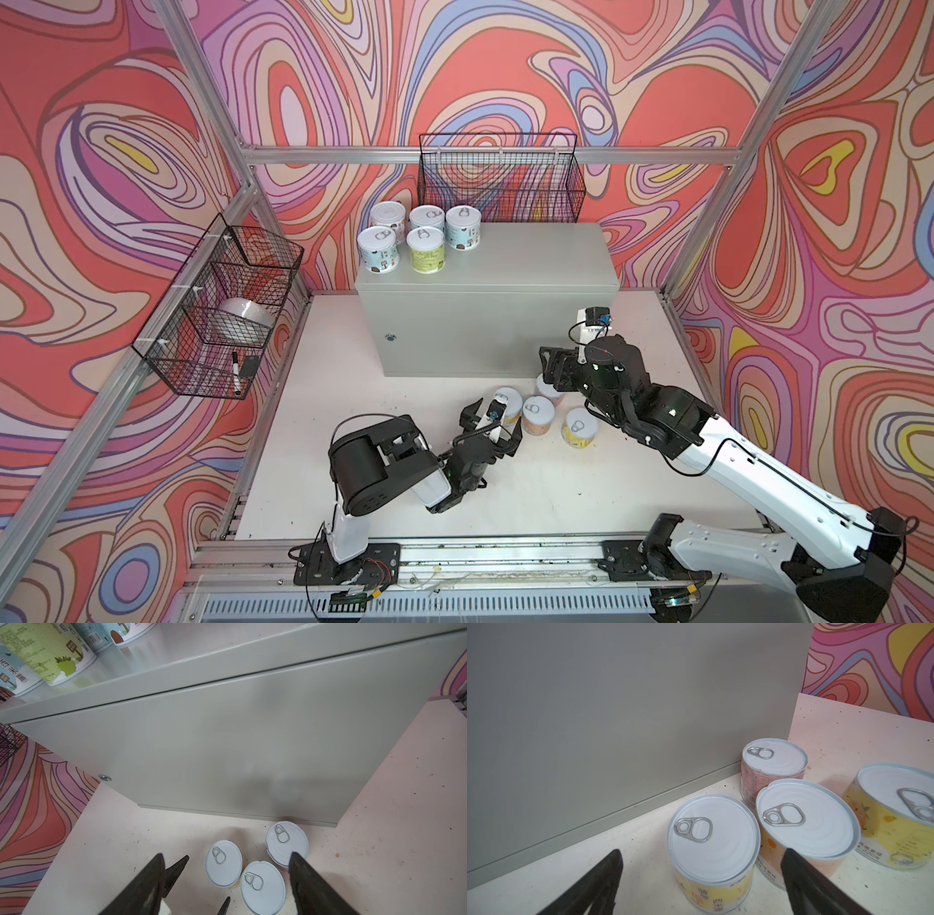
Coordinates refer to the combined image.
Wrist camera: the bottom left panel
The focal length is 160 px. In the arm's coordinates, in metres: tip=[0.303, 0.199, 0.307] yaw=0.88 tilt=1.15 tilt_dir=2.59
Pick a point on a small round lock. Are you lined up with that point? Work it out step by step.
Small round lock: at (105, 777)
Spot straight below the gripper: (265, 889)
Error right in the picture ≈ -0.313 m
Error up in the picture ≈ 0.198 m
Picture right, in the arm's axes = (cos(yaw), sin(yaw)) = (cos(0.88), sin(0.88)) = (0.637, 0.771)
Picture up, in the arm's axes = (-sin(yaw), cos(yaw)) = (-0.771, 0.637)
Move = error right · picture right + error up · picture up = -0.313 · (0.637, 0.771) + 0.198 · (-0.771, 0.637) = (-0.352, -0.115) m
New position = tip + move = (0.303, 0.199) + (-0.352, -0.115) = (-0.049, 0.084) m
Length of the move = √((-0.352)² + (-0.115)²) = 0.370 m
Lined up (within 0.02 m)? 0.370 ≥ 0.02, so no
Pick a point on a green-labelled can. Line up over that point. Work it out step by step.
Green-labelled can: at (50, 656)
Spot straight below the gripper: (265, 889)
Error right in the picture ≈ -0.189 m
Error up in the picture ≈ 0.206 m
Picture right, in the arm's axes = (cos(yaw), sin(yaw)) = (cos(0.88), sin(0.88)) = (0.637, 0.771)
Picture up, in the arm's axes = (-sin(yaw), cos(yaw)) = (-0.771, 0.637)
Move = error right · picture right + error up · picture up = -0.189 · (0.637, 0.771) + 0.206 · (-0.771, 0.637) = (-0.279, -0.014) m
New position = tip + move = (0.303, 0.199) + (-0.279, -0.014) = (0.024, 0.185) m
Length of the move = √((-0.279)² + (-0.014)²) = 0.279 m
Lined up to begin with (within 0.02 m)? 0.279 ≥ 0.02, so no
